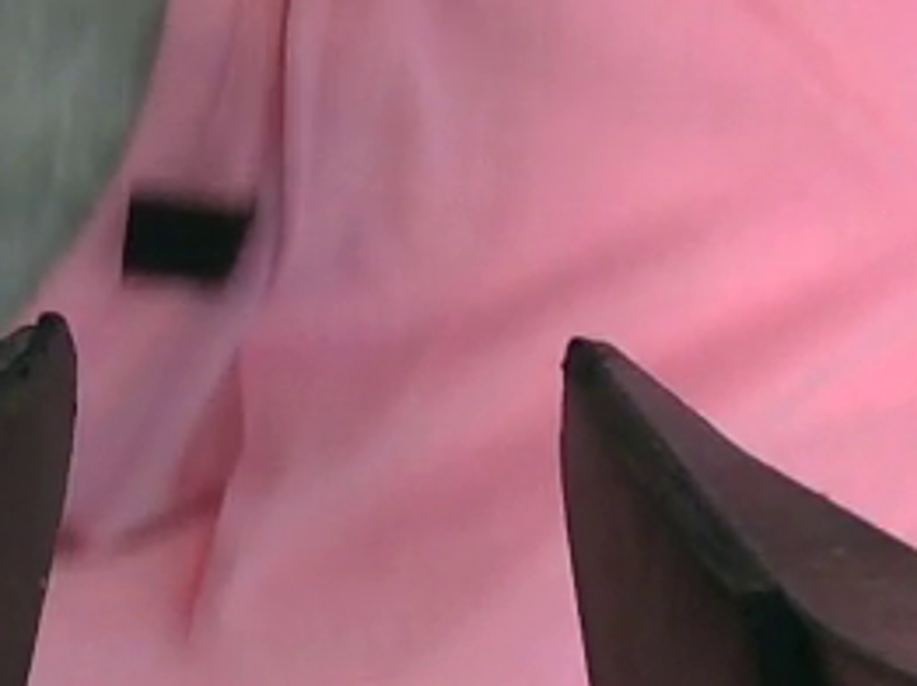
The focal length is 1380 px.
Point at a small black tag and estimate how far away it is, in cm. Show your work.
Location: (176, 236)
Opposite edges: (128, 233), (243, 246)
Apparent span = √((243 - 128)² + (246 - 233)²) = 116 px
Physical span ≈ 2.0 cm
Depth = focal length · physical span / apparent span = 1380 · 2.0 / 116 = 23.8 cm
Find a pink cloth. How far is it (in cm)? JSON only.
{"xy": [596, 15], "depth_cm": 25.7}
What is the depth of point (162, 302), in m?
0.244
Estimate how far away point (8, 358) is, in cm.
13.3
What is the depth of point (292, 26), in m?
0.233
